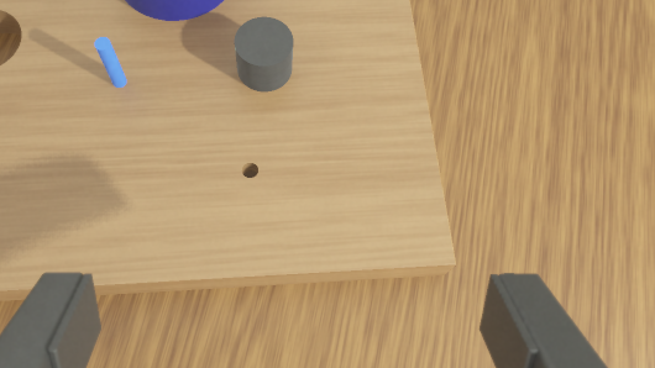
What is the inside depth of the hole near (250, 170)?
0.7 cm.
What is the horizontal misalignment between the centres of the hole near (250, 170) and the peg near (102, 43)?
5.6 cm.
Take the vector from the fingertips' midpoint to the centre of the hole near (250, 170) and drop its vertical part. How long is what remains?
5.7 cm.
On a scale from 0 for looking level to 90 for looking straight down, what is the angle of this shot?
68°.
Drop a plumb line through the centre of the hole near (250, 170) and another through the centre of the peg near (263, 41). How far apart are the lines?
3.9 cm.
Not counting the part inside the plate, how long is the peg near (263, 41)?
1.6 cm.
